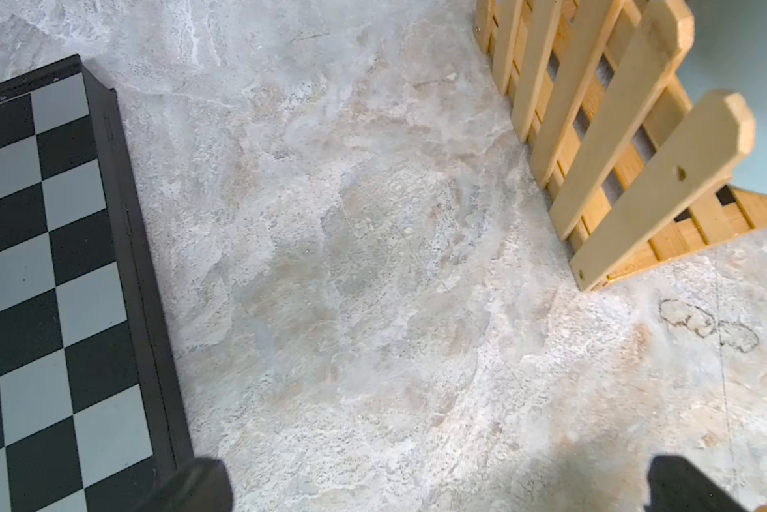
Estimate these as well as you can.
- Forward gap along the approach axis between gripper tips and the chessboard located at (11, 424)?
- 3.9 inches
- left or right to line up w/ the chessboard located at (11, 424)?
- Left
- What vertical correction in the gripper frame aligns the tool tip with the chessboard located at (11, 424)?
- 4.0 inches down
